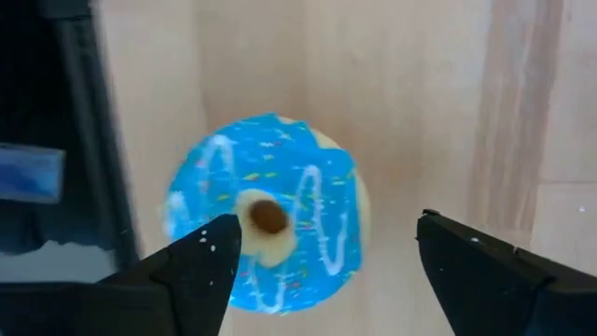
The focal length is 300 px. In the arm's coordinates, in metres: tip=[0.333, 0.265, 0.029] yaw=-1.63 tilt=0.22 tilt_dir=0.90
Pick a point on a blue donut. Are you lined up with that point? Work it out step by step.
Blue donut: at (266, 224)
Going straight down, the gripper lands at: (328, 221)
Error right in the image ~ -0.027 m
Error up in the image ~ -0.008 m
Image right, in the arm's axes = (cos(yaw), sin(yaw)) = (cos(-1.63), sin(-1.63)) = (-0.059, -0.998)
Image up, in the arm's axes = (-sin(yaw), cos(yaw)) = (0.998, -0.059)
Move = error right * image right + error up * image up = -0.027 * (-0.059, -0.998) + (-0.008) * (0.998, -0.059) = (-0.006, 0.027) m
Target = tip + move = (0.333, 0.265) + (-0.006, 0.027) = (0.327, 0.292) m
Length of the move = sqrt((-0.006)**2 + 0.027**2) = 0.028 m
Lined up (within 0.02 m)? 0.028 >= 0.02, so no
